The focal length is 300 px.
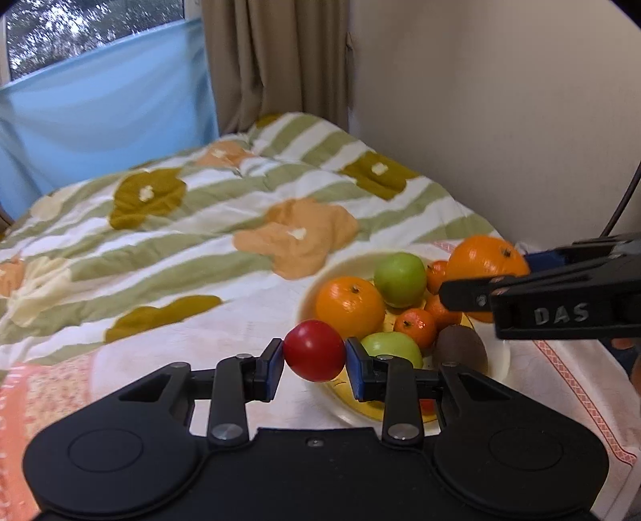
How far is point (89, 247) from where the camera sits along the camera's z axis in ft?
2.035

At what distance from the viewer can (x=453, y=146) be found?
88.2cm

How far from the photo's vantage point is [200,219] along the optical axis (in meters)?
0.677

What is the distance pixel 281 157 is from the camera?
0.961m

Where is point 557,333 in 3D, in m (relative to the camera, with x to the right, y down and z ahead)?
(0.082, 0.019, 0.076)

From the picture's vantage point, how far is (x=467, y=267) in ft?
0.509

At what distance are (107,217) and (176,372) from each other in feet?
2.749

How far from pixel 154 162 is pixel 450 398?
119.0 centimetres

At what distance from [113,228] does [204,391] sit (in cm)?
78.7

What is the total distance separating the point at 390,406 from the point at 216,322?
246 mm

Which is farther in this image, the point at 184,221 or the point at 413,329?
the point at 184,221

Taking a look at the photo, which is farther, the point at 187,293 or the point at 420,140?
the point at 420,140

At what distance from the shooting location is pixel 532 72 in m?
0.499

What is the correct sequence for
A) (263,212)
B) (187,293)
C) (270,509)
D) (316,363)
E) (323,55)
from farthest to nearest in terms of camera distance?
(323,55), (263,212), (187,293), (316,363), (270,509)

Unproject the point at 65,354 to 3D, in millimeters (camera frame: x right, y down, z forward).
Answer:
(-508, 154, 430)

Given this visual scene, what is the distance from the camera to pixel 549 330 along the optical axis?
0.078 meters

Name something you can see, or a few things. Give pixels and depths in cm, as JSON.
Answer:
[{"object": "cream fruit bowl", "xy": [307, 299], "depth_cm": 26.1}, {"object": "wall", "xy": [501, 120], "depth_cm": 67.4}, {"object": "small red tomato", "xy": [315, 350], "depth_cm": 13.7}, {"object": "kiwi", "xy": [461, 353], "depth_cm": 21.6}]

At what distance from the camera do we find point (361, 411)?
21.7 cm
